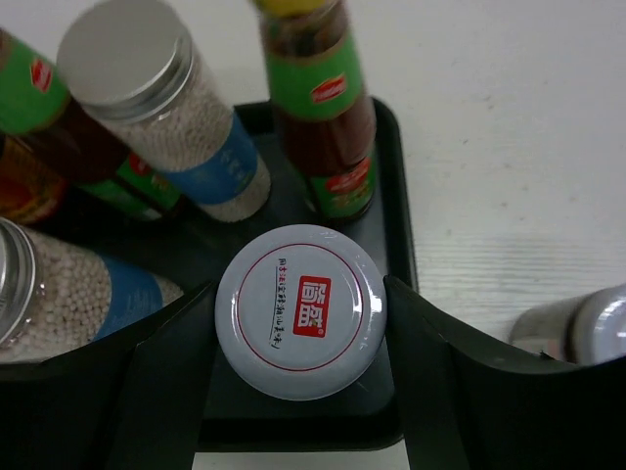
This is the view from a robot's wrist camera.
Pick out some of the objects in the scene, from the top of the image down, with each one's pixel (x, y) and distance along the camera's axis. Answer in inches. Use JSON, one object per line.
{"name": "clear jar with pellets", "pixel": [134, 67], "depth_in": 6.1}
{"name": "brown sauce bottle", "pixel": [37, 110], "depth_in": 6.9}
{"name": "brown sauce bottle", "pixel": [325, 116], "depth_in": 6.3}
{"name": "black tray", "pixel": [190, 251], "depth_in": 11.5}
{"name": "clear jar with pellets", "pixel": [57, 297], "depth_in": 6.3}

